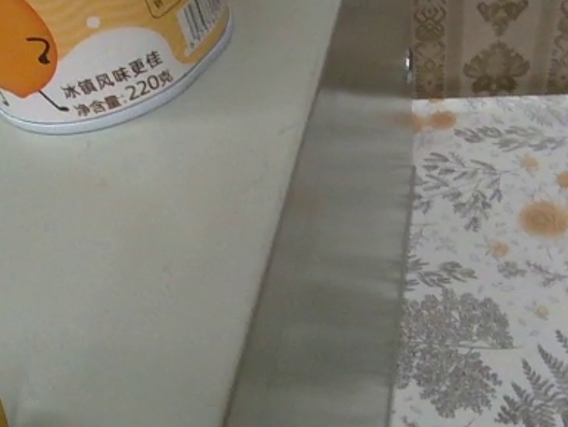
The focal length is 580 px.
How far away does the point at column 558, row 44 sit from the point where this was shot, in centimeters? Round it. Leave out the unit.
Answer: 58
Tell me the distance from the viewpoint to the point at column 440, row 15. Measure in centimeters. Round it. Leave out the unit.
Answer: 58
I want to know how far the point at column 473, row 295 is from the point at column 440, row 15. Measure in centimeters. Round it. Leave out the unit.
Answer: 29
What depth would a depth sensor at the camera report for the point at column 476, row 358, in centimeters? Round it. Leave out the unit.
Answer: 45
What's the depth of the point at column 94, row 96 in this frame, in centimeters? Round it. Leave out the unit.
Answer: 14
How far apart, point to point, are the point at column 94, row 96 and the point at column 190, row 37, in centimeters? Round it. Leave out the unit.
Answer: 3
How far does the point at column 405, row 420 lie from the point of view of this shot, in centimeters? Round it. Leave out the unit.
Answer: 43
Is the point at column 190, row 37 more distant from the camera than 27 centimeters? (Y/N)
Answer: N
